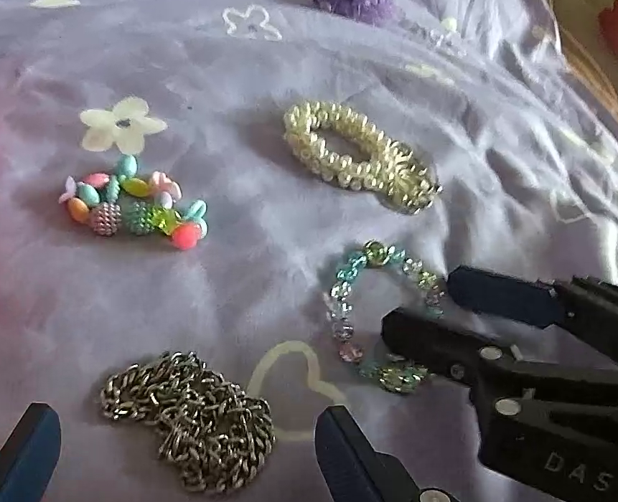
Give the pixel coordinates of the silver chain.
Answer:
(191,429)

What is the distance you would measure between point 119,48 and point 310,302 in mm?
188

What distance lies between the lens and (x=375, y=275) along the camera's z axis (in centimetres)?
18.9

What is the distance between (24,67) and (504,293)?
0.902 ft

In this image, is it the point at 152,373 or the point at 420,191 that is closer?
the point at 152,373

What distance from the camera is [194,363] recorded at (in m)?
0.14

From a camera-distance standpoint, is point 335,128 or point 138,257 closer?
point 138,257

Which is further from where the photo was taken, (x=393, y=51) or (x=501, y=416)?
(x=393, y=51)

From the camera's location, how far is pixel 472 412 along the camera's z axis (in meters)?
0.15

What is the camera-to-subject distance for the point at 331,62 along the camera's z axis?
27.9 cm

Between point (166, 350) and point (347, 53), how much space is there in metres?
0.25

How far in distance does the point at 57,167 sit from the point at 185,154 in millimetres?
59

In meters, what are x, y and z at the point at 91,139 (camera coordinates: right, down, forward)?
(-0.099, -0.055, 0.186)

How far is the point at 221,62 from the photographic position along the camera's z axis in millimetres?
245

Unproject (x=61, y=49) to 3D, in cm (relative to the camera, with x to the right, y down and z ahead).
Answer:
(-13.8, -12.7, 21.6)

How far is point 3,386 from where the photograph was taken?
0.363 ft

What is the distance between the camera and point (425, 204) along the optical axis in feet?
0.75

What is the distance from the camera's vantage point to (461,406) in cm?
15.5
